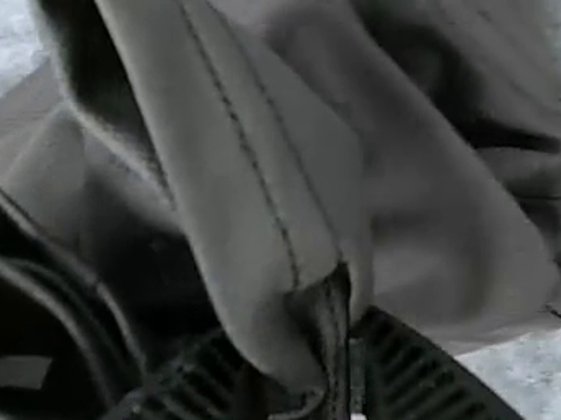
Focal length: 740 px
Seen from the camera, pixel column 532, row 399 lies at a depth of 0.206 metres.
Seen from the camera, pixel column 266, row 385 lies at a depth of 0.118 metres.
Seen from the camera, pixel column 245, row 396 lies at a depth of 0.107 metres.
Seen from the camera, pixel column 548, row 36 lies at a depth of 0.183 metres.
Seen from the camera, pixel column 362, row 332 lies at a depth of 0.121 metres.
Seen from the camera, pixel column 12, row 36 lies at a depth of 0.195 metres.
